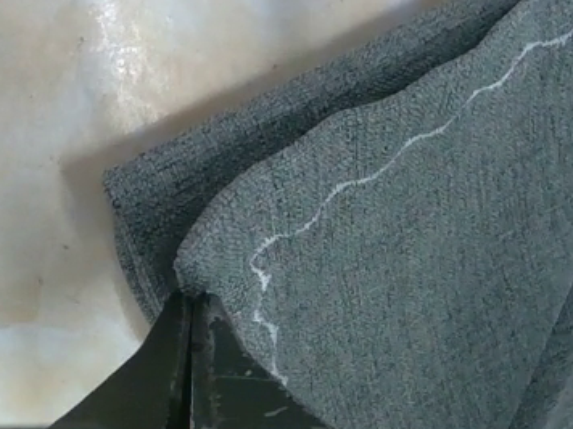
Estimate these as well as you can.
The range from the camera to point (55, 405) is 161mm.
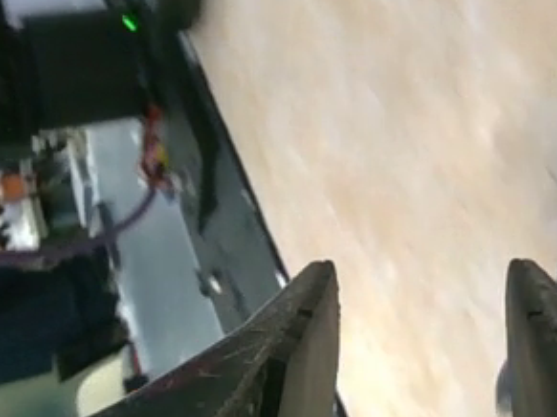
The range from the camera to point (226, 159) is 389mm.
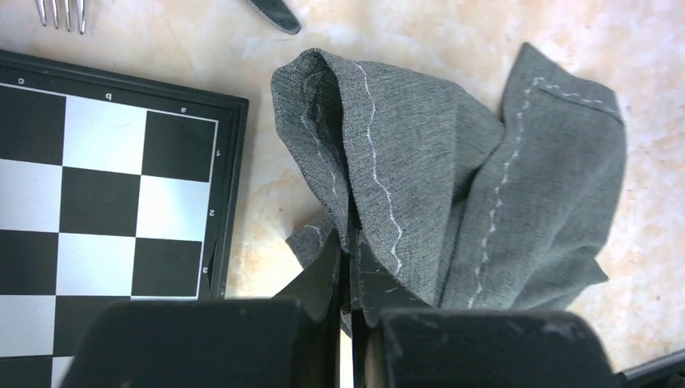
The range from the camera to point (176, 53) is 200mm.
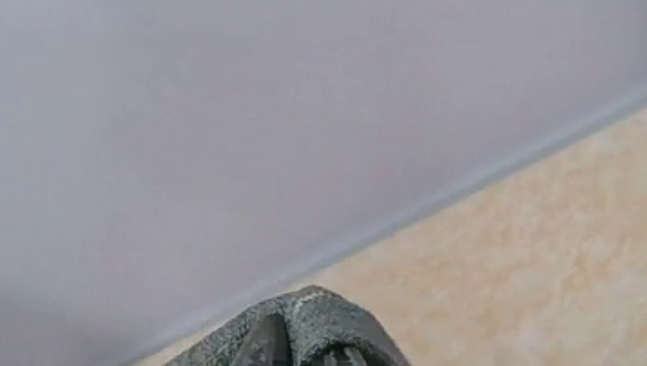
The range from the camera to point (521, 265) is 810mm.
